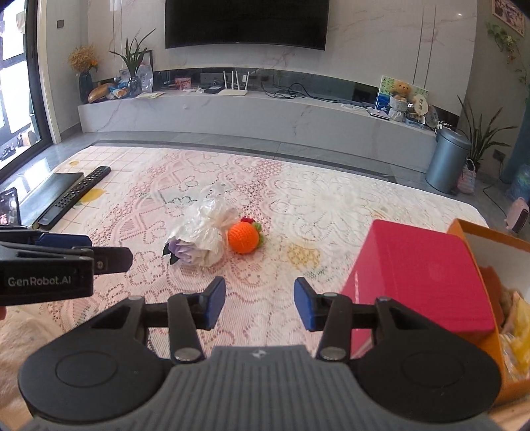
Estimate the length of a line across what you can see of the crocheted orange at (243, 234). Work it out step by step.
True size ~ 4.3 cm
Edges: (243, 221), (243, 254)
Apparent size = 254 - 221 = 33 px
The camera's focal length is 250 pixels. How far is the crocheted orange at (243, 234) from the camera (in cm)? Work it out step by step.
Distance from the camera = focal length * true size / apparent size = 250 * 4.3 / 33 = 32.6 cm
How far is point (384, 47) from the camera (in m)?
1.237
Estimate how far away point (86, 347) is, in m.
0.050
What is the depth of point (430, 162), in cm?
145.0
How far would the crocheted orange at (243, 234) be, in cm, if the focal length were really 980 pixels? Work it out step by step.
Distance from the camera = focal length * true size / apparent size = 980 * 4.3 / 33 = 127.7 cm
